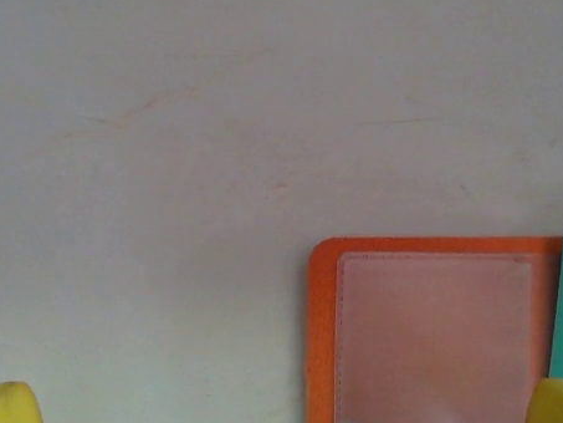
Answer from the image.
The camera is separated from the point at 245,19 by 5.5 inches.
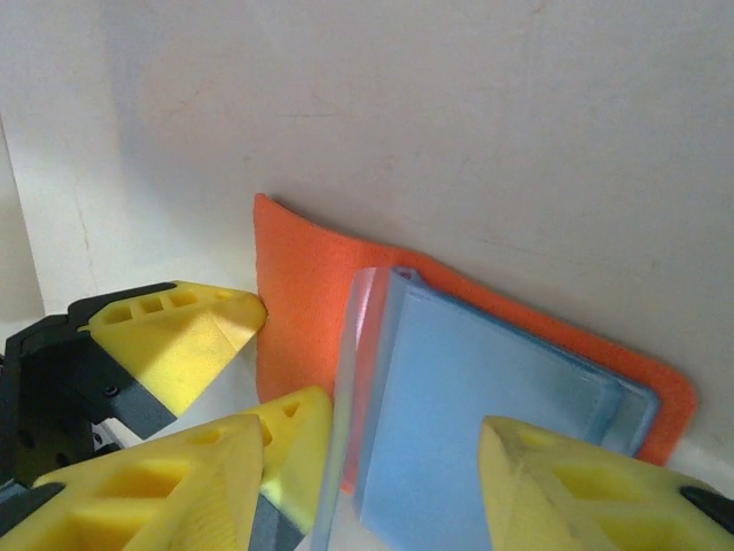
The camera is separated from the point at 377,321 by 5.5 inches.
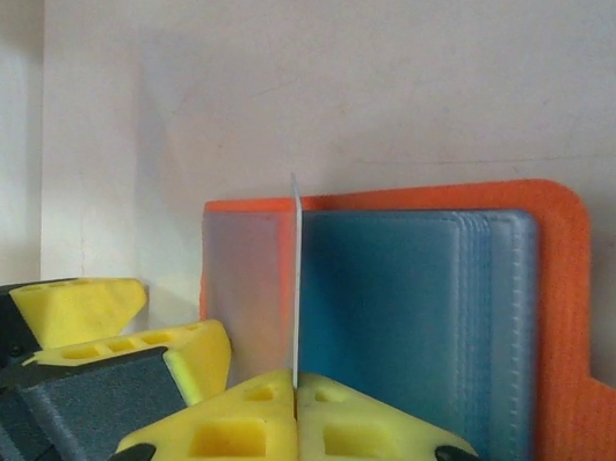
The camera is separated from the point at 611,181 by 3.1 inches.
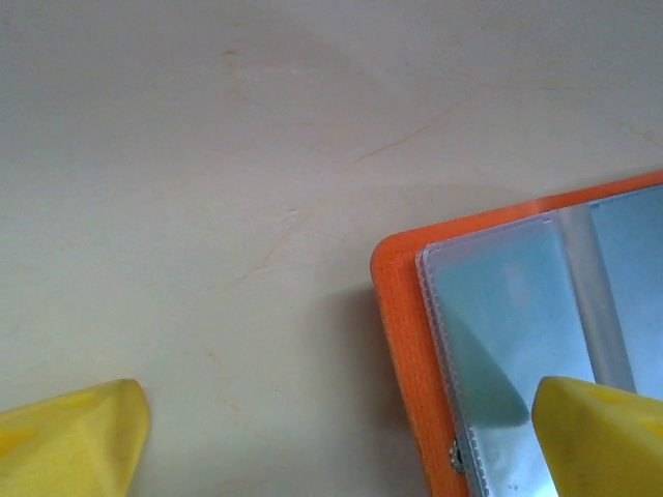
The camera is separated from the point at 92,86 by 3.8 inches.
